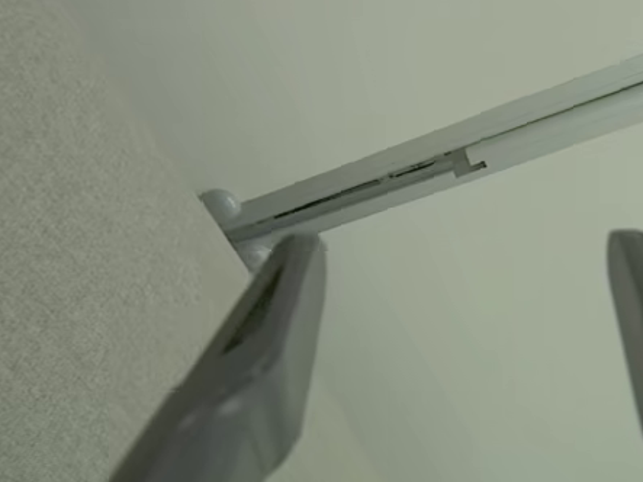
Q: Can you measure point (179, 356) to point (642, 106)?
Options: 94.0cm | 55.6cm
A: 55.6cm
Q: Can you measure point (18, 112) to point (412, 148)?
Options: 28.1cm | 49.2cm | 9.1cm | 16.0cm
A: 49.2cm
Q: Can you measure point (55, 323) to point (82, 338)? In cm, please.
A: 1.3cm
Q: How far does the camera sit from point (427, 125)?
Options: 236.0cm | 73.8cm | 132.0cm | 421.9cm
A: 73.8cm
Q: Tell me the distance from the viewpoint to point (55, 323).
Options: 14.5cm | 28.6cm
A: 28.6cm
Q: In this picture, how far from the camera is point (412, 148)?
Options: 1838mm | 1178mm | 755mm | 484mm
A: 755mm
